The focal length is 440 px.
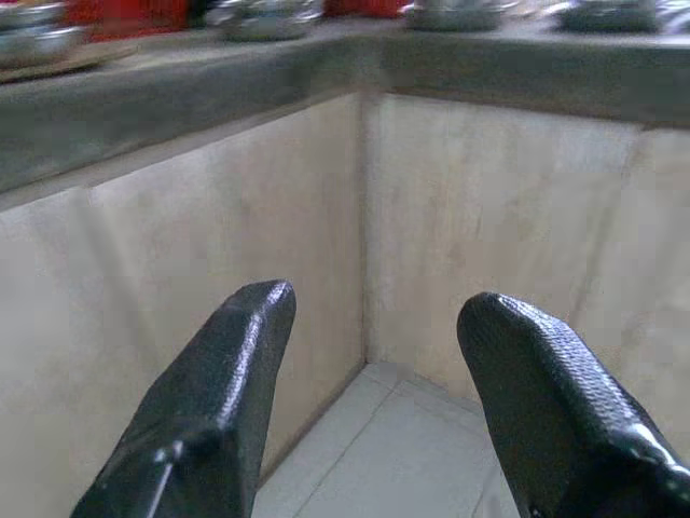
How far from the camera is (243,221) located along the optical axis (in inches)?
22.94

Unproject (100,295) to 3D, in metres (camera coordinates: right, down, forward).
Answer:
(-0.255, 0.035, 0.458)

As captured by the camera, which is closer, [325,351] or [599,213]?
[599,213]

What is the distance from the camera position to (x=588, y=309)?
2.214 feet

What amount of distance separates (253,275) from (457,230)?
349 mm

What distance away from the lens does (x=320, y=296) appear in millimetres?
805

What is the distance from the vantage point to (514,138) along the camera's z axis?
61.7 centimetres

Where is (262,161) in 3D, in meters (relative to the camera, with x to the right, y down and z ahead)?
(-0.110, -0.130, 0.579)

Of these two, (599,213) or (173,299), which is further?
(599,213)

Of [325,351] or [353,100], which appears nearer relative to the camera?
[353,100]

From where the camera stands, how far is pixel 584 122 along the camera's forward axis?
55.7 centimetres

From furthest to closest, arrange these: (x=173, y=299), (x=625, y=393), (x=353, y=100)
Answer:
(x=353, y=100), (x=173, y=299), (x=625, y=393)

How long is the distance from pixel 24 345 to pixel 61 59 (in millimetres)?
265

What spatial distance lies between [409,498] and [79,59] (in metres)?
0.84

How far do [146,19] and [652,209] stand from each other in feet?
2.81

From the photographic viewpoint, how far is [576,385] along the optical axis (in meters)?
0.06

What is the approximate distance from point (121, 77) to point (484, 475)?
87.6 centimetres

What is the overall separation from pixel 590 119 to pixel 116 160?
54.9 cm

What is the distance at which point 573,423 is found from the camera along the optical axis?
0.06 m

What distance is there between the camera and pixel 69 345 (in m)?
0.45

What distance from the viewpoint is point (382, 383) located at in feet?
3.42

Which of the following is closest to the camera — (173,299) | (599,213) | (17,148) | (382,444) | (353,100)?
(17,148)

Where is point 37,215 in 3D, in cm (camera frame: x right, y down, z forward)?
(-27.2, -4.0, 38.8)
